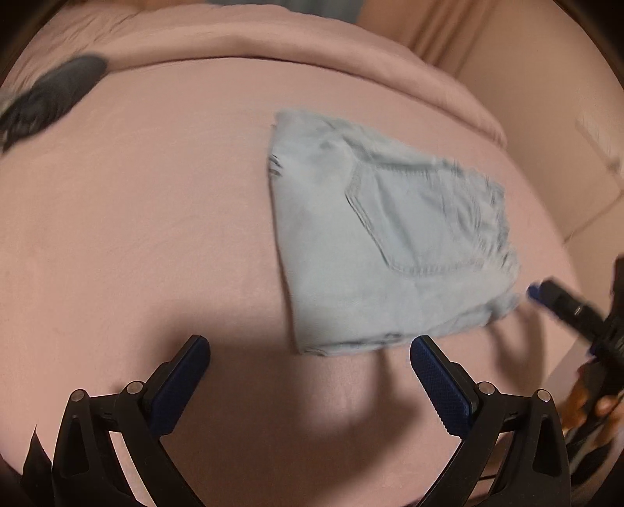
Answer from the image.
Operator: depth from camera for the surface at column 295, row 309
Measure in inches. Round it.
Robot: 5 inches
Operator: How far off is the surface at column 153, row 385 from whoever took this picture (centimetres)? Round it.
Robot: 6 centimetres
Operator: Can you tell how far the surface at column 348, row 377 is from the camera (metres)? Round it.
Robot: 0.13 metres
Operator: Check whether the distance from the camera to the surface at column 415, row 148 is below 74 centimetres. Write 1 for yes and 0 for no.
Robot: 1
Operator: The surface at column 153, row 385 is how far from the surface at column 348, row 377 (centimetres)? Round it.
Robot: 11 centimetres
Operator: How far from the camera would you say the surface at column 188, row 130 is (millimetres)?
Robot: 189 millimetres
